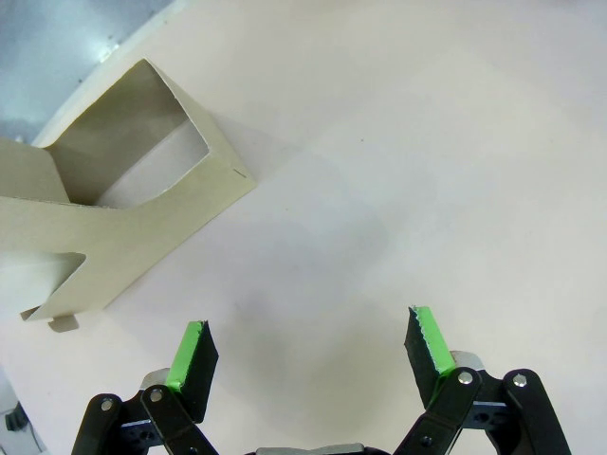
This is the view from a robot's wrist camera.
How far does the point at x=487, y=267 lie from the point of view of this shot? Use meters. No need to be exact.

0.22 m.

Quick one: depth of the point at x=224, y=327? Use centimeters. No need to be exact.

24 cm.

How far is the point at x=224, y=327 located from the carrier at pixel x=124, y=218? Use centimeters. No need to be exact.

11 cm.

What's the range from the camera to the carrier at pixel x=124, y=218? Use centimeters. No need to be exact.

17 cm.

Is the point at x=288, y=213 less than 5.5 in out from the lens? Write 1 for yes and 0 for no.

0

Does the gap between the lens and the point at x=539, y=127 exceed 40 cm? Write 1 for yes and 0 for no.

0

